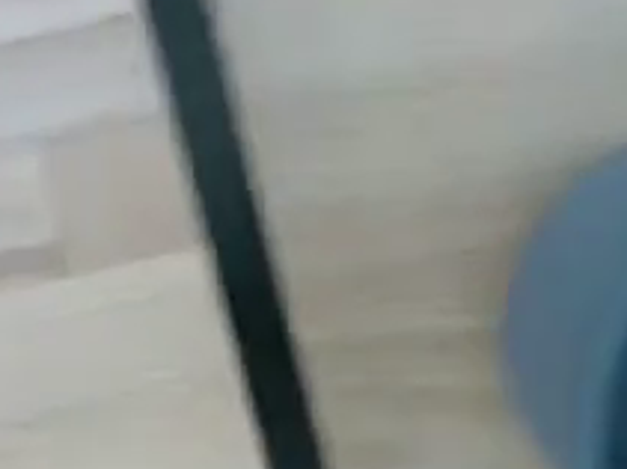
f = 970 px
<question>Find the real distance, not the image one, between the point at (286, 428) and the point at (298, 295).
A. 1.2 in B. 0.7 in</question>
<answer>A</answer>
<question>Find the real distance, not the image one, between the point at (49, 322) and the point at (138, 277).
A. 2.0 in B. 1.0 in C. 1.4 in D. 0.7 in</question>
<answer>C</answer>
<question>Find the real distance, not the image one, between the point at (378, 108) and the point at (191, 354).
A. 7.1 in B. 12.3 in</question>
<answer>A</answer>
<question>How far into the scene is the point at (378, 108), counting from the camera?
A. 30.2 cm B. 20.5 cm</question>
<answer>B</answer>
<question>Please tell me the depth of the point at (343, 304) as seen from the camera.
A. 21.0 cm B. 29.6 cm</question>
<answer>A</answer>
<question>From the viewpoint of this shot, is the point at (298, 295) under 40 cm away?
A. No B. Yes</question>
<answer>B</answer>
